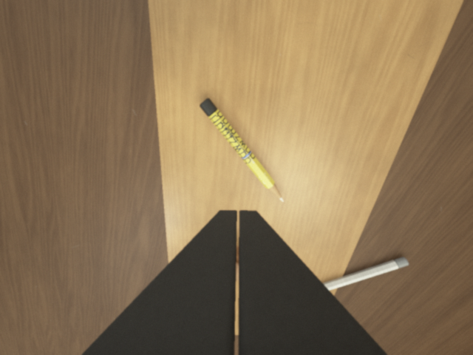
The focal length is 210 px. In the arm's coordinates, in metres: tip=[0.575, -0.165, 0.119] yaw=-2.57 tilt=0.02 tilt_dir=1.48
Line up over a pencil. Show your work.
Pencil: at (239, 146)
Where the gripper would land: (240, 145)
Gap right in the picture ≈ -0.001 m
Gap up in the picture ≈ 0.000 m
Picture right, in the arm's axes = (cos(yaw), sin(yaw)) = (cos(-2.57), sin(-2.57)) = (-0.841, -0.541)
Picture up, in the arm's axes = (-sin(yaw), cos(yaw)) = (0.541, -0.841)
Move = gap right × picture right + gap up × picture up = -0.001 × (-0.841, -0.541) + 0.000 × (0.541, -0.841) = (0.001, 0.001) m
Goal = tip + move = (0.575, -0.165) + (0.001, 0.001) = (0.576, -0.164) m
Length of the move = √(0.001² + 0.001²) = 0.001 m
Lined up already (within 0.02 m)? 0.001 < 0.02, so yes
